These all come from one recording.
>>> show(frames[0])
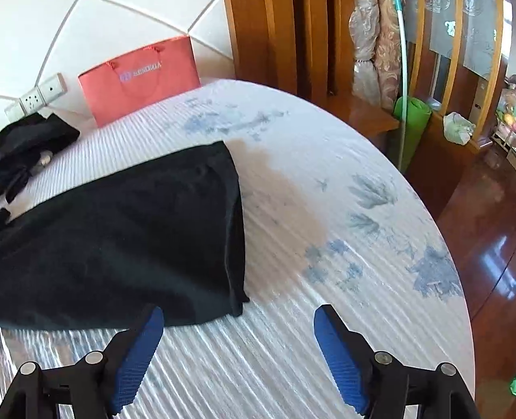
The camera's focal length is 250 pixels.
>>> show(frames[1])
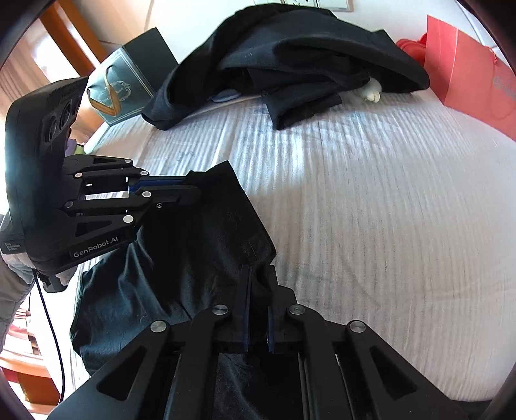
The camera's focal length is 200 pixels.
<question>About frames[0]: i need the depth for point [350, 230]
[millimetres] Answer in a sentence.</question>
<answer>Point [350, 230] lies at roughly 242 millimetres from the camera.</answer>
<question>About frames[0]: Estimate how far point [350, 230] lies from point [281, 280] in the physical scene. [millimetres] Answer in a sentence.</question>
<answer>Point [281, 280] and point [350, 230] are 92 millimetres apart.</answer>
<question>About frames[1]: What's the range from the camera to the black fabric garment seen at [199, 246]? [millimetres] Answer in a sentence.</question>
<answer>The range from the camera to the black fabric garment seen at [199, 246] is 160 millimetres.</answer>
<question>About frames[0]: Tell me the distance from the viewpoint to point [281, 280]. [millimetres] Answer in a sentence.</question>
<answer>From where the picture was taken, point [281, 280] is about 210 millimetres away.</answer>
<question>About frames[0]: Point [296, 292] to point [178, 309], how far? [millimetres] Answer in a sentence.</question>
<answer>distance from point [296, 292] to point [178, 309] is roughly 102 millimetres</answer>
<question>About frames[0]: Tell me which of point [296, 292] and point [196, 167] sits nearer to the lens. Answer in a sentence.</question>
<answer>Checking point [296, 292] against point [196, 167], the one with less depth is point [296, 292].</answer>
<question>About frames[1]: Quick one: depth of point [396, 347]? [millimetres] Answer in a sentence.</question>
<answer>The camera sees point [396, 347] at a depth of 90 millimetres.</answer>
